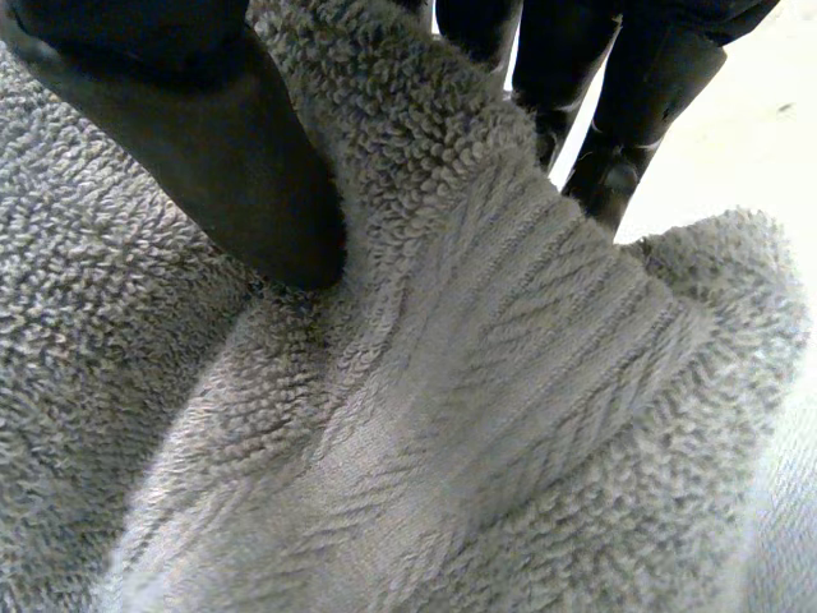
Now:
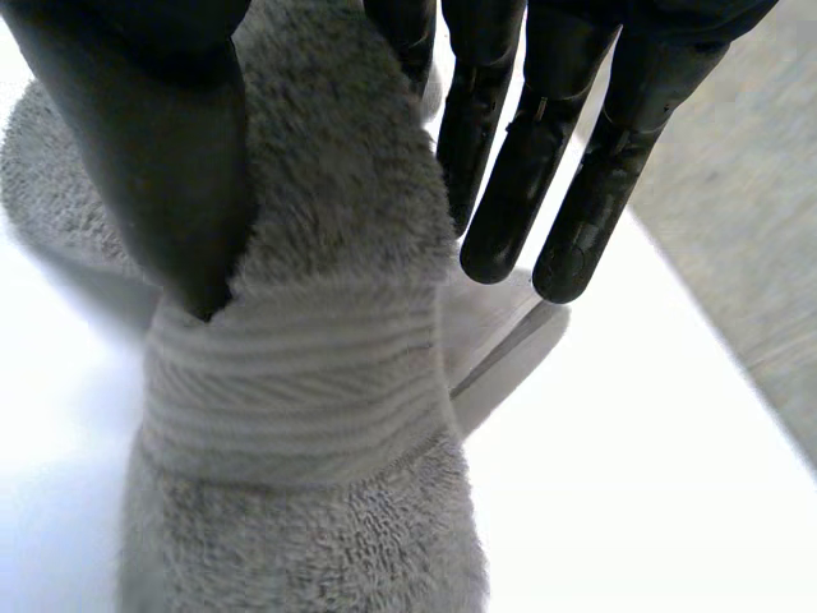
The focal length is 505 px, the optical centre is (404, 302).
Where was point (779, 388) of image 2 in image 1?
out of view
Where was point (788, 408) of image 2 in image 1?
out of view
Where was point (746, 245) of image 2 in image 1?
out of view
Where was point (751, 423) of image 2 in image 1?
out of view
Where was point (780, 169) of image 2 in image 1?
out of view
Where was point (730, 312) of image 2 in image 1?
out of view
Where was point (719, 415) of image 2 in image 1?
out of view
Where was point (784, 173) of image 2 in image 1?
out of view
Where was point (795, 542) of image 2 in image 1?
out of view
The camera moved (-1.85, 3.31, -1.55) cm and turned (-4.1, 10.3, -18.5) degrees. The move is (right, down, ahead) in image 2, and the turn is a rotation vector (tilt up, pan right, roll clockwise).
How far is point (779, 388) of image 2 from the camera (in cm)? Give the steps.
Match in image 1: out of view, so can't triangulate
Depth ≈ 52.2 cm
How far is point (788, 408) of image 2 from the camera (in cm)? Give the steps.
Match in image 1: out of view, so can't triangulate
Depth ≈ 51.4 cm
